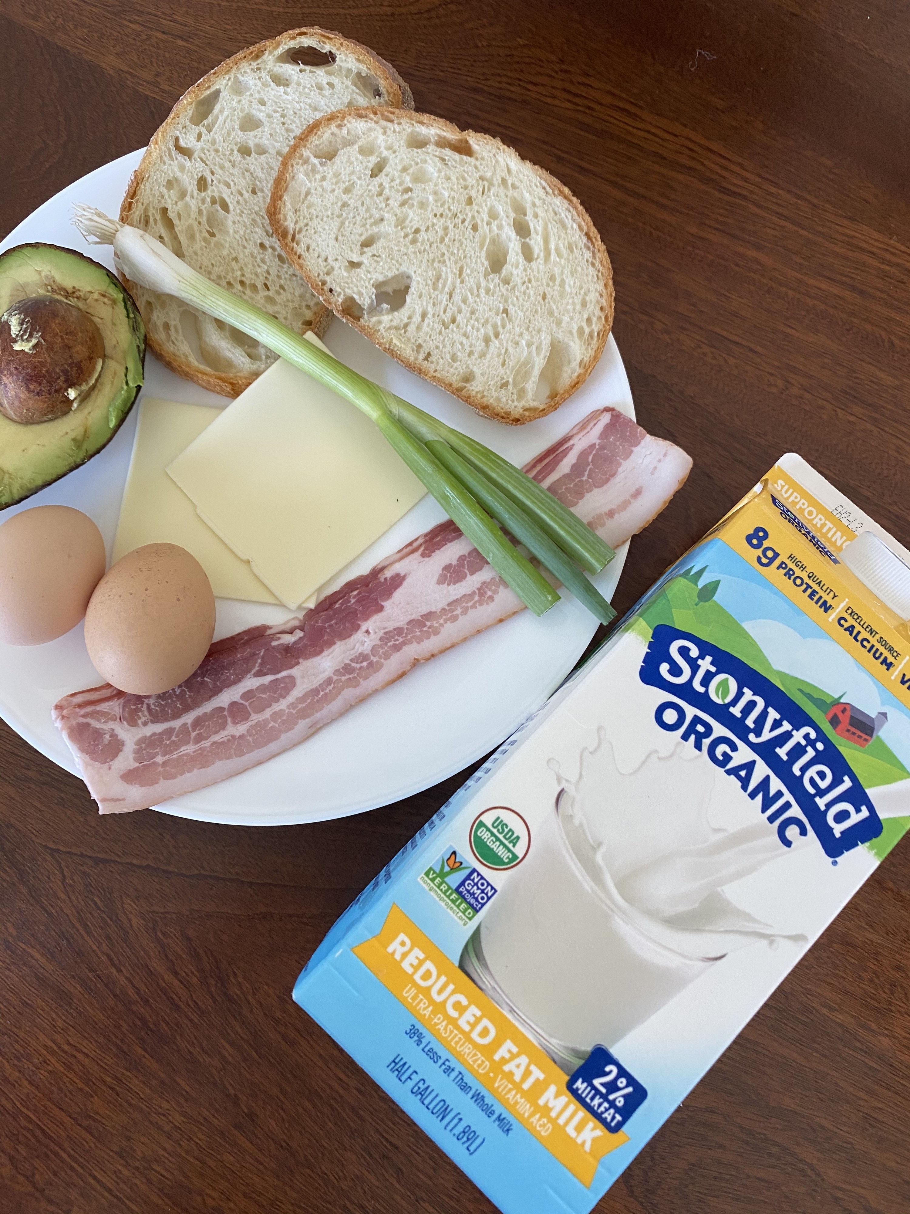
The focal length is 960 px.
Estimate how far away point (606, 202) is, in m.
0.414
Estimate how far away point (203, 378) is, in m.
0.378
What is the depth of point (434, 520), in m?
0.382
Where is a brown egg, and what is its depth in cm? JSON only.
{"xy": [151, 619], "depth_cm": 32.6}
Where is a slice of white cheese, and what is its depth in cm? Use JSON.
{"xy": [296, 481], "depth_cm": 37.5}
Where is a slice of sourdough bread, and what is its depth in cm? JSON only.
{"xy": [233, 192], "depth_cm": 39.0}
